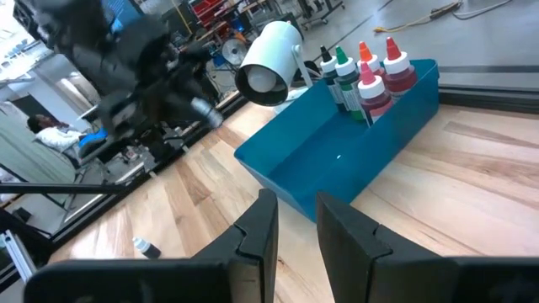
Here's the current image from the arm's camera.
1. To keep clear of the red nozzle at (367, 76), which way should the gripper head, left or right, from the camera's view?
left
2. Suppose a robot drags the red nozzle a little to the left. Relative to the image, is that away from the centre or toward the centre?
toward the centre
